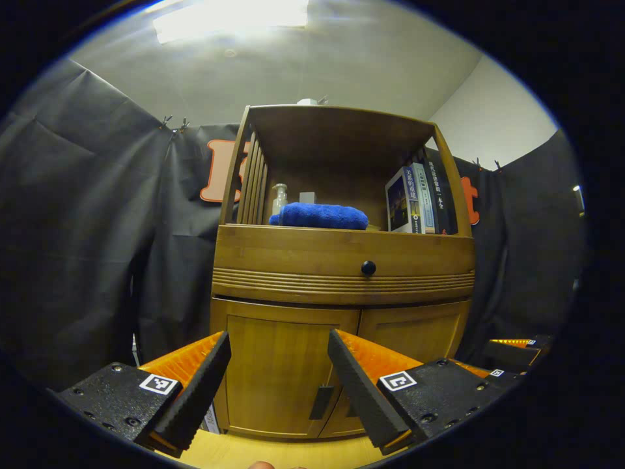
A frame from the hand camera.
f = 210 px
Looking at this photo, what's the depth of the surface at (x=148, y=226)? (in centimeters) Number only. 55.3
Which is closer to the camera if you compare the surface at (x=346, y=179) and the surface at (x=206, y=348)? surface at (x=206, y=348)
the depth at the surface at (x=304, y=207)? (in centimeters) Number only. 39.4
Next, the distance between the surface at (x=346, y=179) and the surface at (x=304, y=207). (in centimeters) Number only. 42.2
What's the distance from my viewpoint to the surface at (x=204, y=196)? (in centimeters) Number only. 72.5
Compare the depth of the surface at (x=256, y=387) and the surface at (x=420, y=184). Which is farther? surface at (x=420, y=184)
